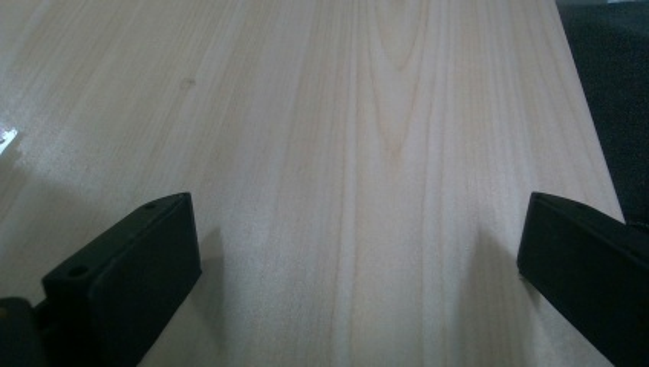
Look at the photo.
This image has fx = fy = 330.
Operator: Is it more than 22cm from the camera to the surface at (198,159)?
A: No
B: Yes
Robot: A
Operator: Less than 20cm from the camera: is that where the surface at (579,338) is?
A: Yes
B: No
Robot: A
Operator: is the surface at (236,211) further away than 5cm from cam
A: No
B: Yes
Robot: B
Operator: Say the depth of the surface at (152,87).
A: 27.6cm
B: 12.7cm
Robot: B
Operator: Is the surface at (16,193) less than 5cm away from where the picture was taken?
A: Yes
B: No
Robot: B
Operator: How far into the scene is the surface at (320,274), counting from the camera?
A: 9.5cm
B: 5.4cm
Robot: A
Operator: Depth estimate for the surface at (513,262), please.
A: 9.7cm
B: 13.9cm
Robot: A
